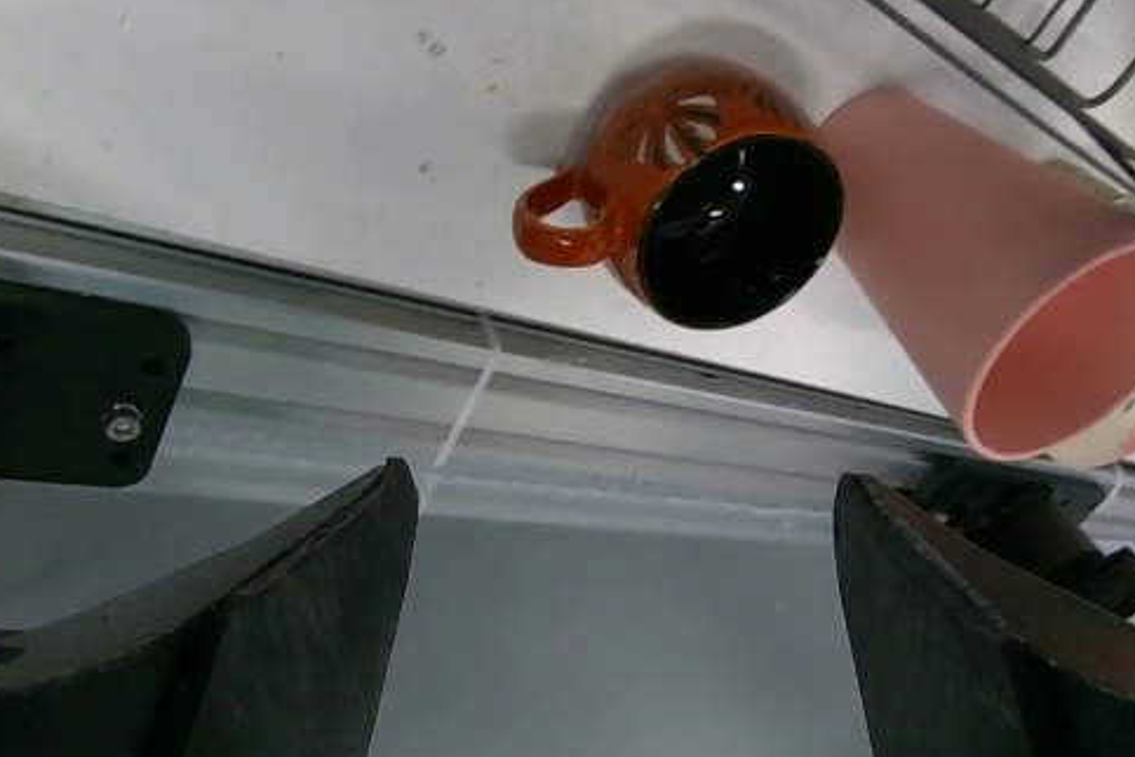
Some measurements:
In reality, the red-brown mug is 8.6 cm wide.
